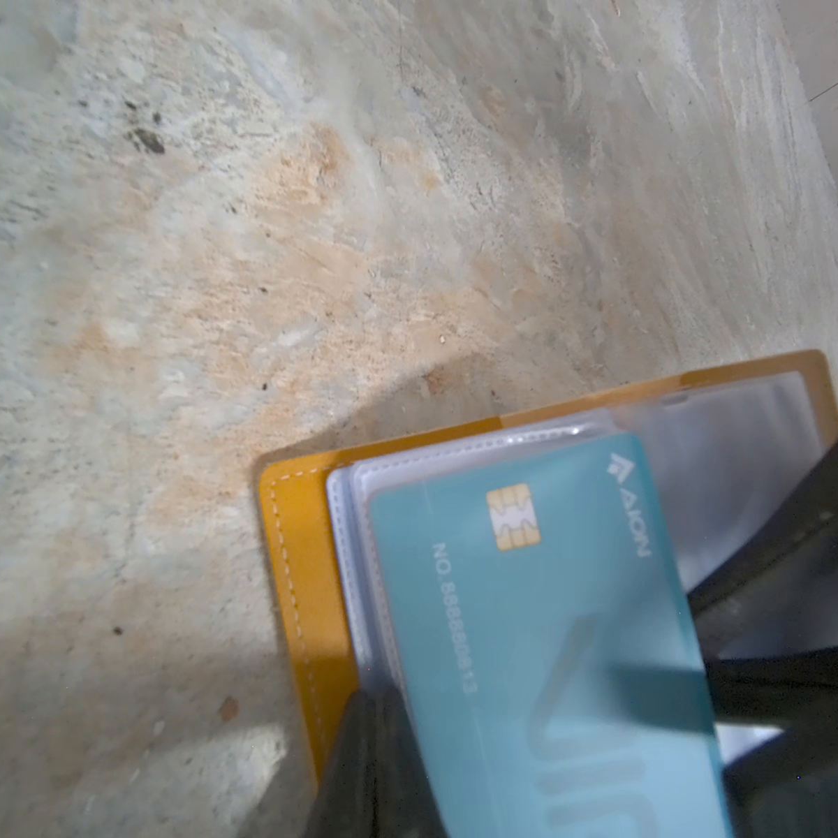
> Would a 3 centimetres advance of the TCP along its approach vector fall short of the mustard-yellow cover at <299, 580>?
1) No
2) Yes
1)
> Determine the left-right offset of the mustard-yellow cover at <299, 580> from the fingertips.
1.4 centimetres left.
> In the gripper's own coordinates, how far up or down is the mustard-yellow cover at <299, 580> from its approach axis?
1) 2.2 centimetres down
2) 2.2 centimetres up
2)
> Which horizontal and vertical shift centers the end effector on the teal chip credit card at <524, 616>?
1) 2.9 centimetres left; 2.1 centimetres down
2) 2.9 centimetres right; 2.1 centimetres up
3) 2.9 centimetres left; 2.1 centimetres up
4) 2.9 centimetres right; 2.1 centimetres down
2)
